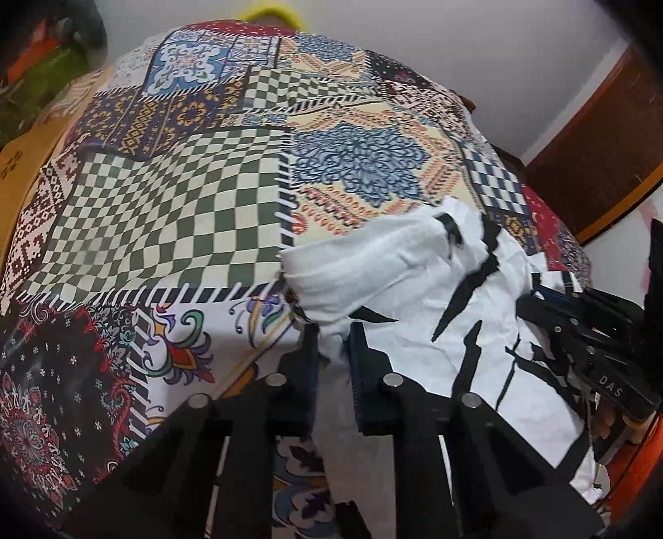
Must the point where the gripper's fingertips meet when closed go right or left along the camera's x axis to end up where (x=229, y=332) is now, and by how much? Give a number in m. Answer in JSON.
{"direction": "left", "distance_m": 0.050}

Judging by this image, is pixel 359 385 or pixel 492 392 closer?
pixel 359 385

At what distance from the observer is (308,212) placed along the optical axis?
153 mm

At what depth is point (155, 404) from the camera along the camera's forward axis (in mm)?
93

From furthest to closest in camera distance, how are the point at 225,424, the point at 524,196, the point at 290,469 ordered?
the point at 524,196 > the point at 290,469 > the point at 225,424

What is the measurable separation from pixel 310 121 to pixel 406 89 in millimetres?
274

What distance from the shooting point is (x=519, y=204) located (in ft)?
0.730

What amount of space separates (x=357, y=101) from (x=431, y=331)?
0.895 ft

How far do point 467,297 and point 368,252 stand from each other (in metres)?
0.067

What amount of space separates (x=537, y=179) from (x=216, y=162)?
242.1 cm

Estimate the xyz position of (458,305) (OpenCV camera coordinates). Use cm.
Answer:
(6.5, 1.9, 11.9)

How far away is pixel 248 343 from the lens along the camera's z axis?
11.5 centimetres

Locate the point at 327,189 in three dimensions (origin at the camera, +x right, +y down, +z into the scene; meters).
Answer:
(-0.003, -0.052, 0.164)

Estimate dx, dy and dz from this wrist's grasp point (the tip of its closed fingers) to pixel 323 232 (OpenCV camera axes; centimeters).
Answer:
(-0.5, -5.5, 1.8)

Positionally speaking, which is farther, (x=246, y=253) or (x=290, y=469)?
(x=246, y=253)

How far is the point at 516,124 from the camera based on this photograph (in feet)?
4.356

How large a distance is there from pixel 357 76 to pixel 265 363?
45.8 cm

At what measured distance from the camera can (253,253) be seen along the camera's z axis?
140mm

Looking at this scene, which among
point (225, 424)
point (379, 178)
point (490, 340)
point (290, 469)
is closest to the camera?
point (225, 424)

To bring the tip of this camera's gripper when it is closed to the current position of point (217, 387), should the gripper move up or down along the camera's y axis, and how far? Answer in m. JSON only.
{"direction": "down", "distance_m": 0.025}

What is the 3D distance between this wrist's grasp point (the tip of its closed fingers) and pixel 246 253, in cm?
6.6

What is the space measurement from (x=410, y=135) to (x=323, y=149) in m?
0.096

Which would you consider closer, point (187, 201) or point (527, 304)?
point (527, 304)

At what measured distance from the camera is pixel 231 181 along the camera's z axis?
16.0 centimetres

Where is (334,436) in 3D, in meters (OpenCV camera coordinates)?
(0.001, 0.071, 0.090)

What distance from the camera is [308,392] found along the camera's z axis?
0.241 feet

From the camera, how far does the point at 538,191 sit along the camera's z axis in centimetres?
157.4
